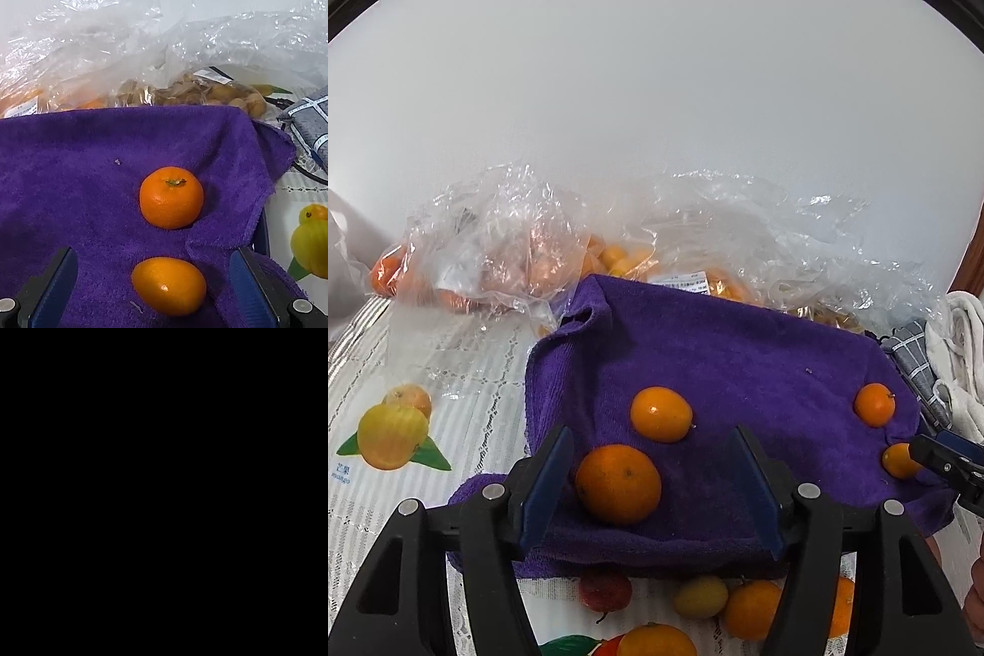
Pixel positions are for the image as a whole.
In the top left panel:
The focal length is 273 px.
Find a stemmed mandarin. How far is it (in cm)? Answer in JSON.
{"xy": [171, 202], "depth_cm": 16.4}
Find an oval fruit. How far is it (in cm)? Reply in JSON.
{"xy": [168, 285], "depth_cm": 13.0}
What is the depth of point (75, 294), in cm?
15.5
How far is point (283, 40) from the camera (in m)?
0.190
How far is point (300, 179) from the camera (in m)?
0.207
